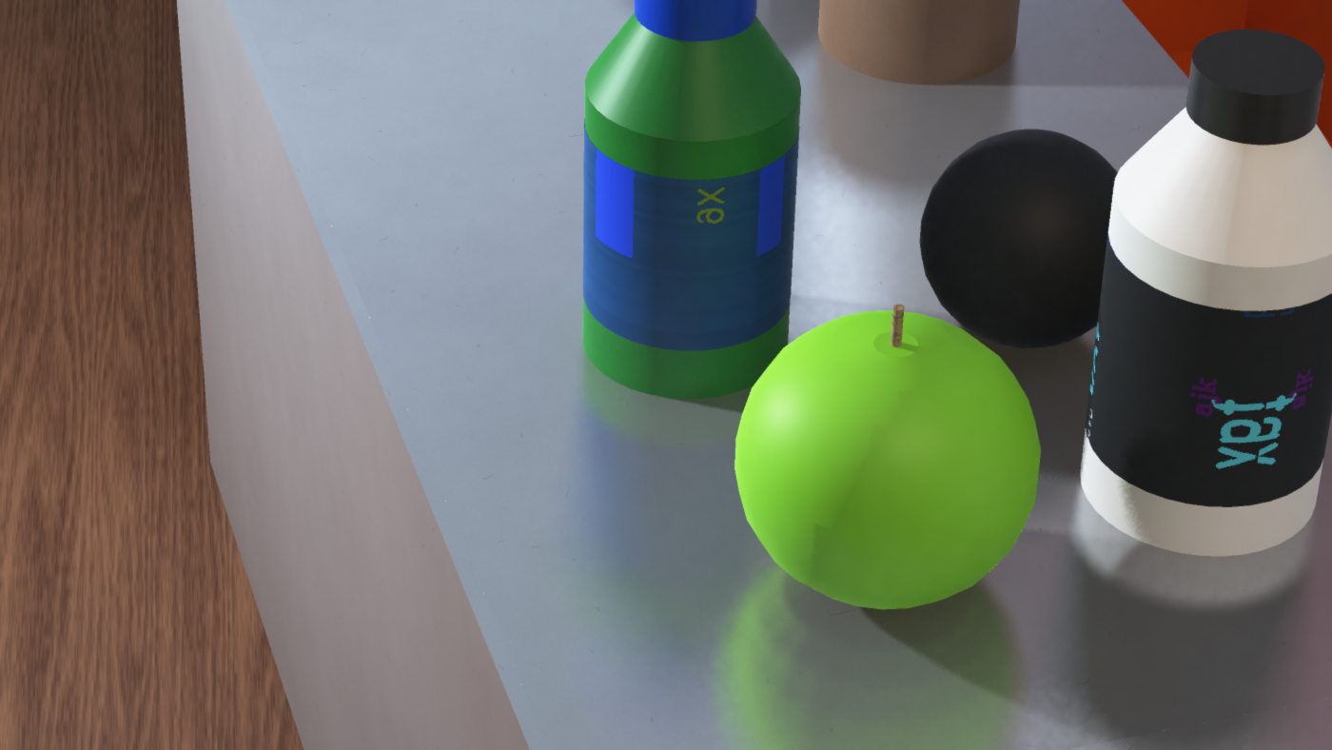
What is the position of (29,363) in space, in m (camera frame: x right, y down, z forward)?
(-0.247, -0.005, 1.278)

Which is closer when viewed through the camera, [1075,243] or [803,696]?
[803,696]

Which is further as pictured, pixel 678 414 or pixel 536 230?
pixel 536 230

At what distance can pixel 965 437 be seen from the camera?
2.419 feet

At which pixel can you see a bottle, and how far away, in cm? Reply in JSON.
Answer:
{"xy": [1218, 310], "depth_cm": 75.3}

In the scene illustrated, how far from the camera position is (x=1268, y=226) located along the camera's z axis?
2.446 ft

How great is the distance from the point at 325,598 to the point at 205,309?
8.05 inches

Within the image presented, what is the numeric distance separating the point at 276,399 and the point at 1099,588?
1.113ft

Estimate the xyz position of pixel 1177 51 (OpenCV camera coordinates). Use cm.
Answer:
(19.0, -12.0, 122.1)

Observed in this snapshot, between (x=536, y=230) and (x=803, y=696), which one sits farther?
(x=536, y=230)

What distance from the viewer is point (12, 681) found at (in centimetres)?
112.4

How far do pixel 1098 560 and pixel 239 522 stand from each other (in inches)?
18.06

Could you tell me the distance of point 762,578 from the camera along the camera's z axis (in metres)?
0.78

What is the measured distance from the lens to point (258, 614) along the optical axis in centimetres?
115.6

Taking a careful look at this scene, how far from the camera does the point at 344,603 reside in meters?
0.96

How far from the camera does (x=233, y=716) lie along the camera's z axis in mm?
1112

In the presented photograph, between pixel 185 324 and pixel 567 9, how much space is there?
347mm

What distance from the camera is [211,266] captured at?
113.6 cm
